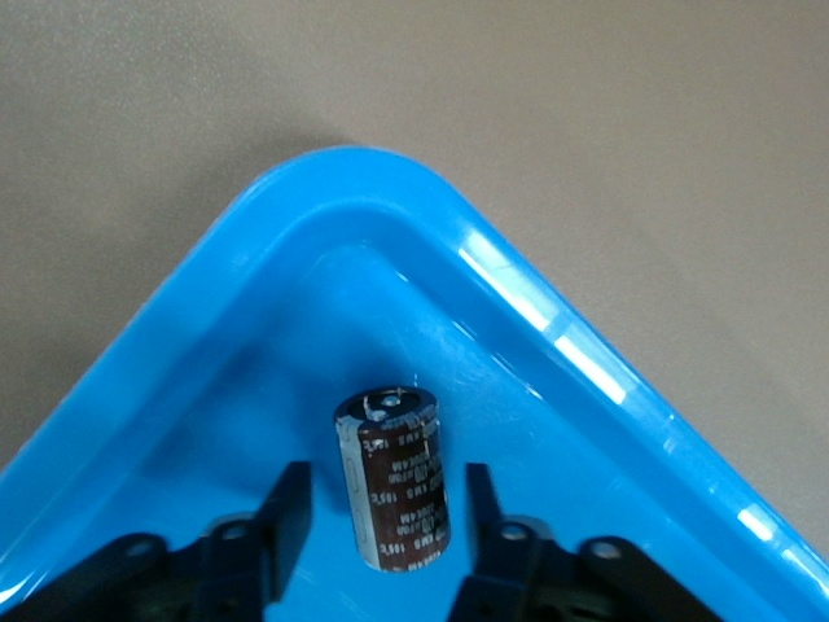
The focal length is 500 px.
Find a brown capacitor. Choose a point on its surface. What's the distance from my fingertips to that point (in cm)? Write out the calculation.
Where the fingertips would meet: pixel (387, 506), depth ≈ 16.4 cm
Brown capacitor: pixel (400, 472), depth ≈ 13.6 cm
Ahead = object depth - fingertip depth = 13.6 - 16.4 = -2.8 cm
Right of the fingertips ≈ 0.6 cm
Down from the fingertips ≈ -2.0 cm
Straight-line distance = √(ahead² + right² + down²) = √((-2.8)² + 0.6² + (-2.0)²) = 3.5 cm
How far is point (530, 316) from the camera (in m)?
0.132
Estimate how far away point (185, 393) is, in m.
0.138
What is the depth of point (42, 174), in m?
0.130
